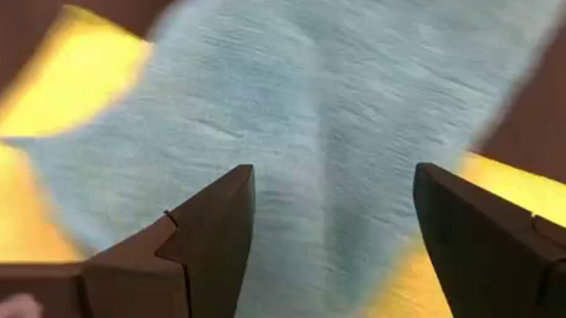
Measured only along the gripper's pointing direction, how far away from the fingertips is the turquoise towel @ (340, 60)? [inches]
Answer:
3.2
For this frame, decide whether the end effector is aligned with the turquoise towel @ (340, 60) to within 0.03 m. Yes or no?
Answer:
Yes
